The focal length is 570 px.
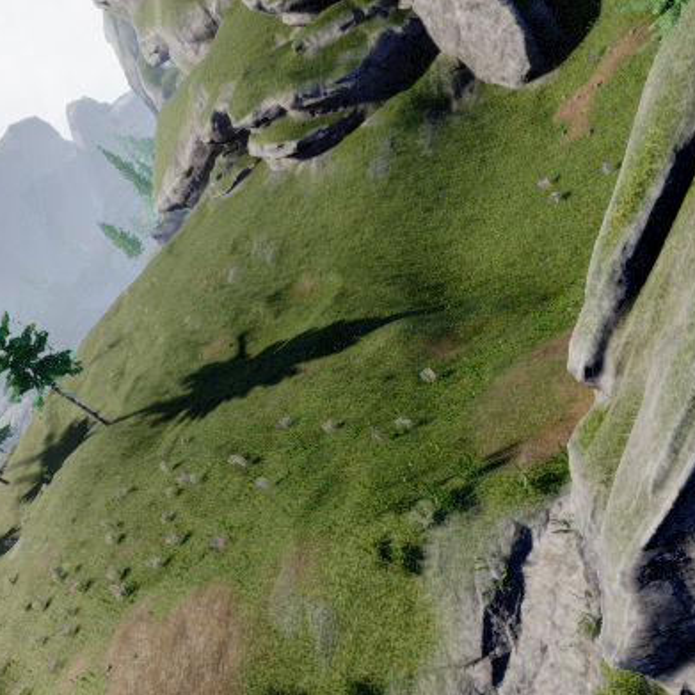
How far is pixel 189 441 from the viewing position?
99.3ft

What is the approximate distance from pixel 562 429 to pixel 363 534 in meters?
5.72

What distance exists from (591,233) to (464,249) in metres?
6.84

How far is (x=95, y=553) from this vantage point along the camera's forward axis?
26890 mm

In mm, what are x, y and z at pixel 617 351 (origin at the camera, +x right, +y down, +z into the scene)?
(3497, 71, 8046)

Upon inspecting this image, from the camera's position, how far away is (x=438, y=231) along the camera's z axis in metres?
33.4

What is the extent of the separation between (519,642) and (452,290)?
20.2 meters

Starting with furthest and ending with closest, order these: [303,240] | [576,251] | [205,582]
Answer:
1. [303,240]
2. [576,251]
3. [205,582]

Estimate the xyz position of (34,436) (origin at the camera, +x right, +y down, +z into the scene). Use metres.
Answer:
(-29.11, 8.29, 49.21)

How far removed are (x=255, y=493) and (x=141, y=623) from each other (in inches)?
246

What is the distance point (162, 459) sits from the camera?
3017 cm

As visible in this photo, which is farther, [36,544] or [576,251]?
[36,544]

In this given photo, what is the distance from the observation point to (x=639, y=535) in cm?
724

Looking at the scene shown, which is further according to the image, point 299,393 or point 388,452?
point 299,393

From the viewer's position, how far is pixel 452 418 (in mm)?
19099

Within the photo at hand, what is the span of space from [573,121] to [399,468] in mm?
22322

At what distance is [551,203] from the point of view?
28577mm

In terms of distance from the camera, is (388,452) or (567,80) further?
(567,80)

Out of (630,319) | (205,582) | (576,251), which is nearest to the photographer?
(630,319)

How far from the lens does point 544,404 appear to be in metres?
16.4

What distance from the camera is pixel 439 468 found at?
1646cm

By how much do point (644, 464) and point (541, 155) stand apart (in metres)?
27.7

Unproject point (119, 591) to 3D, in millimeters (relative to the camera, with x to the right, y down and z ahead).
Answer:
(-9463, 10118, 22181)
